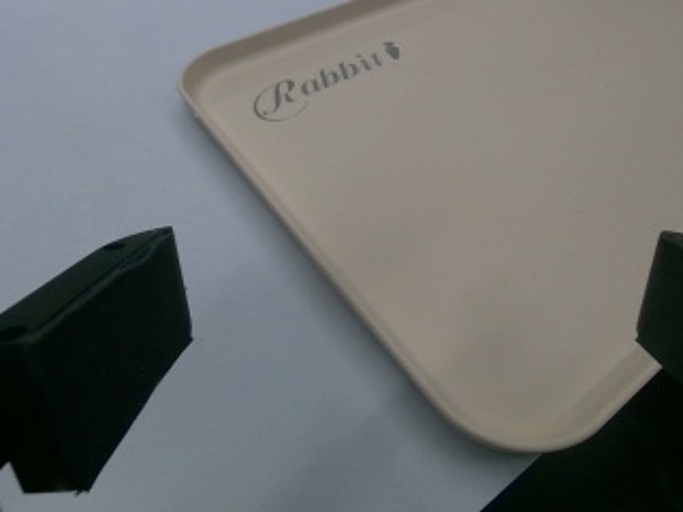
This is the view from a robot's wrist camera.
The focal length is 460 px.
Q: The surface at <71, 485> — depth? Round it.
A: about 7 cm
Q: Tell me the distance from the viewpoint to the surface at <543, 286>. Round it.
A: about 17 cm
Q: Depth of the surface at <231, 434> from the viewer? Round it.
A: about 15 cm
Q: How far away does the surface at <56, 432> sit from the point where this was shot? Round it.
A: about 6 cm
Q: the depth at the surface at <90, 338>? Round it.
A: about 7 cm
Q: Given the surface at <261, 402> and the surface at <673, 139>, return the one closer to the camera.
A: the surface at <261, 402>
